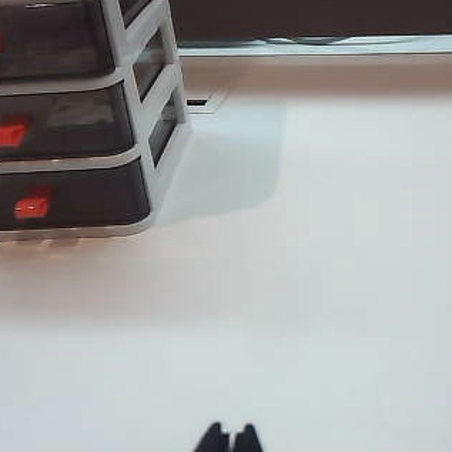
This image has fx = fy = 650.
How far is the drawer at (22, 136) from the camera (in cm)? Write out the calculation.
True span ≈ 3.8 cm
Edge pixels: (19, 96), (24, 159)
Apparent span = sqrt((24 - 19)^2 + (159 - 96)^2) = 63 px
Distance = focal length * true span / apparent span = 650 * 3.8 / 63 = 39.2 cm
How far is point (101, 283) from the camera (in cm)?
37.5
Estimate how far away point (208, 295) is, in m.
0.357
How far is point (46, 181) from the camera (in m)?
0.400
